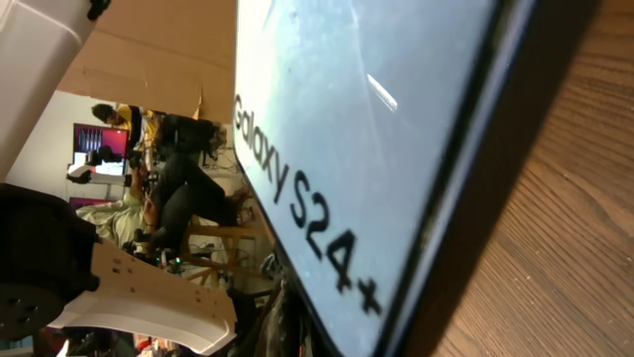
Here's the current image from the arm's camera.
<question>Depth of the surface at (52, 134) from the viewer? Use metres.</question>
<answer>It's 2.913 m away.</answer>
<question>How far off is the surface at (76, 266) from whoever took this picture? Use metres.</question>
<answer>0.258 m, roughly.</answer>
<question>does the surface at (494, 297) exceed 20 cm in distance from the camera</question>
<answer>Yes</answer>
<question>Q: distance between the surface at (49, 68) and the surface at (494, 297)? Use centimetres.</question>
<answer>~36.3 cm</answer>
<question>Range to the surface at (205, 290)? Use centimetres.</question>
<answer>Estimated at 38.6 cm.</answer>
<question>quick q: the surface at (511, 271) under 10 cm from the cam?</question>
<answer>No</answer>
